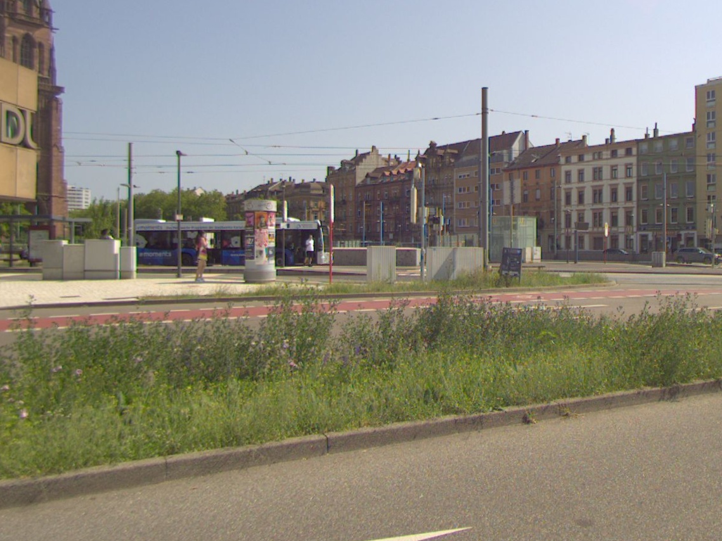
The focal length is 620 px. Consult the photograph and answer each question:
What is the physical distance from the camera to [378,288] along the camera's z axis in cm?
1754

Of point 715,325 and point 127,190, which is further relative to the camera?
point 127,190

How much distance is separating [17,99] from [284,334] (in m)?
22.9

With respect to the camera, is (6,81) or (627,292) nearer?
(627,292)

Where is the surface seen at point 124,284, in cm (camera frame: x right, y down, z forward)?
(-737, 39, 2135)

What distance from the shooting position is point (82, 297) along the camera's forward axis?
16752 mm

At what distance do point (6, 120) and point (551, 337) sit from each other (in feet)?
79.3

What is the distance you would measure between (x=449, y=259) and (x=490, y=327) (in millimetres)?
12880

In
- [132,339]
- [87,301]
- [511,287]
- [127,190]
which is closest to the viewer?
[132,339]

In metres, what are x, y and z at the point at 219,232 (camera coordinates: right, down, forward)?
(-8.39, -2.31, 39.83)

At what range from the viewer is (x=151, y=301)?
1604 centimetres

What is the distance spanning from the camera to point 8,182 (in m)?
24.4

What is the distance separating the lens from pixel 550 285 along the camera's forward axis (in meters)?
19.1

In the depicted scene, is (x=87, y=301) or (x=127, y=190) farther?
(x=127, y=190)

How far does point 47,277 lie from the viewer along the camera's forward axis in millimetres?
24734

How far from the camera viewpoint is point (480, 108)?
75.3ft

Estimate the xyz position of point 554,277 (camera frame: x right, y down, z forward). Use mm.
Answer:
(6425, 253, 20022)

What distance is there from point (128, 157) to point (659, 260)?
37.9 meters

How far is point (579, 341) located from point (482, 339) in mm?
1215

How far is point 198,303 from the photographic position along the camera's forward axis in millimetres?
15466

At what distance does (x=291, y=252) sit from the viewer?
39.1 m

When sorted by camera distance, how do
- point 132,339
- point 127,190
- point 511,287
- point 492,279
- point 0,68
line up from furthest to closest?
point 127,190
point 0,68
point 492,279
point 511,287
point 132,339

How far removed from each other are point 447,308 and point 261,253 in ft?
53.8
